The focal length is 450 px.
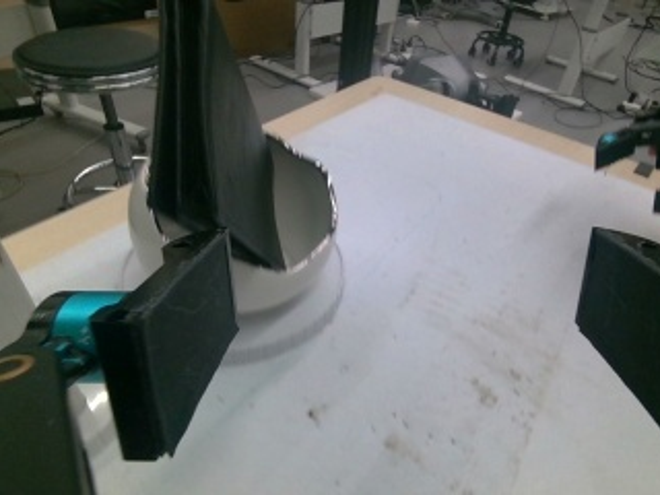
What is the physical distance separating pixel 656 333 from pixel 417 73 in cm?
227.4

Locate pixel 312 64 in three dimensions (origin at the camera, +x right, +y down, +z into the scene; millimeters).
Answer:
(-98, -1082, 2653)

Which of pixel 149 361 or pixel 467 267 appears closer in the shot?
pixel 149 361

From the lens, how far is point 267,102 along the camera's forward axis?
7.356 feet

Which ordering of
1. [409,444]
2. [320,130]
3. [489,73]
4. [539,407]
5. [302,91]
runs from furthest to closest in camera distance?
[489,73] > [302,91] > [320,130] > [539,407] > [409,444]

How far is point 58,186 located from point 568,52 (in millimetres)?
3372

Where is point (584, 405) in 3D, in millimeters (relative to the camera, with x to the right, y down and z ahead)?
(175, 109, 292)

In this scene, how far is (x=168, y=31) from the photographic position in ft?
0.537

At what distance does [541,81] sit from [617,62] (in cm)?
73.0

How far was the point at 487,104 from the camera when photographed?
6.726ft

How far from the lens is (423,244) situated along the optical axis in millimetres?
426

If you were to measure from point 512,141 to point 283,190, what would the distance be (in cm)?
41.3

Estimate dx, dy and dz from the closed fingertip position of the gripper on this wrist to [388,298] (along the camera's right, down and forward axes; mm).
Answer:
(29, 35, 252)

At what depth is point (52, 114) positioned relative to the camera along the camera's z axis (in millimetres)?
1976

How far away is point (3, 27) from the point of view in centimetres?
169.6

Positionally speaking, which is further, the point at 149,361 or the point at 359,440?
the point at 359,440

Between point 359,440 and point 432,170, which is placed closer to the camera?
point 359,440

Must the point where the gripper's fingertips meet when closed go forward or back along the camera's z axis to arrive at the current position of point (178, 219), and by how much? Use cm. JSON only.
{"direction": "forward", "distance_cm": 5.7}

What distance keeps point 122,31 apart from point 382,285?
1191mm

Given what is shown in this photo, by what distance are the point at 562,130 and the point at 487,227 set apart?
2235 mm

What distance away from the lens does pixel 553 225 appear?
1.520 feet

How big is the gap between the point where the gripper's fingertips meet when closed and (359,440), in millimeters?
188

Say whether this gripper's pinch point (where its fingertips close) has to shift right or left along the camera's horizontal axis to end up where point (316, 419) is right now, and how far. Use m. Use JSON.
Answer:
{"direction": "left", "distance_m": 0.027}

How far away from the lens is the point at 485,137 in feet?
2.034

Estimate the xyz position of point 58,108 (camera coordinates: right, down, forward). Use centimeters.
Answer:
(-112.4, -58.1, 194.0)

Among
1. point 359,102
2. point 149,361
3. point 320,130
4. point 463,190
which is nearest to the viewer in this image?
point 149,361

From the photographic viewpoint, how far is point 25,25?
172.4 centimetres
